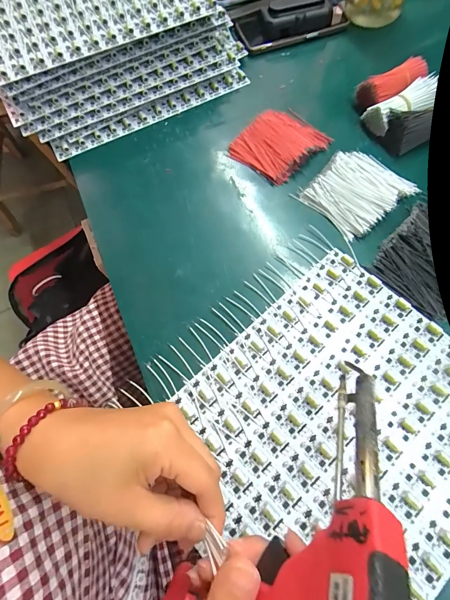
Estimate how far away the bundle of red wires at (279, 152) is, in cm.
39.8
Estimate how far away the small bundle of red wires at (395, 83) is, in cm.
41.2
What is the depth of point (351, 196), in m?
0.35
